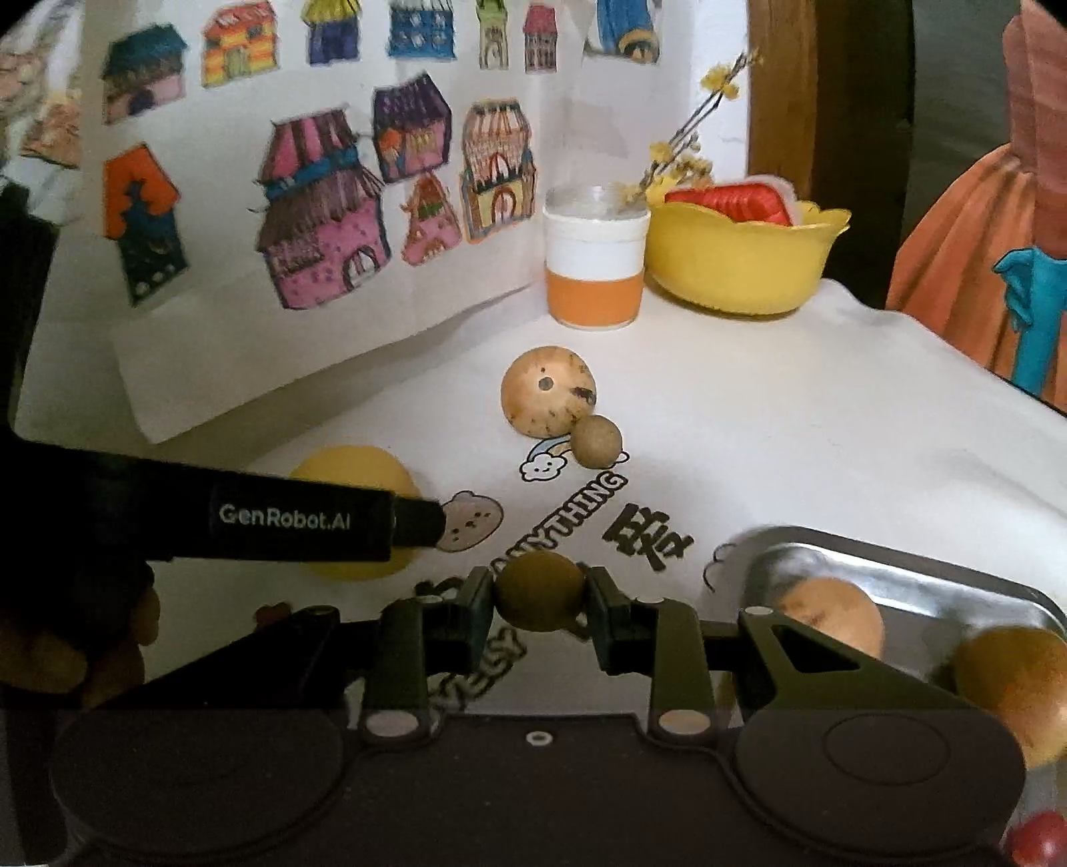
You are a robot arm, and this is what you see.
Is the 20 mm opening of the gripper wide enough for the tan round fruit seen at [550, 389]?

no

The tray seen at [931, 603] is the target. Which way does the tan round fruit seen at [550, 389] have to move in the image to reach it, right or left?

right

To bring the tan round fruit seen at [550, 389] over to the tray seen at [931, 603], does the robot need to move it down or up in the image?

down

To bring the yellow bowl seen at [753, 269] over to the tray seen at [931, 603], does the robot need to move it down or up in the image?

down

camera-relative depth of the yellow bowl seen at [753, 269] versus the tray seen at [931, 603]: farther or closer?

farther

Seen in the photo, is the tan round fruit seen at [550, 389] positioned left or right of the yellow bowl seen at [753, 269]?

left

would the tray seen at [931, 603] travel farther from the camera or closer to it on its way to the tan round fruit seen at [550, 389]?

farther

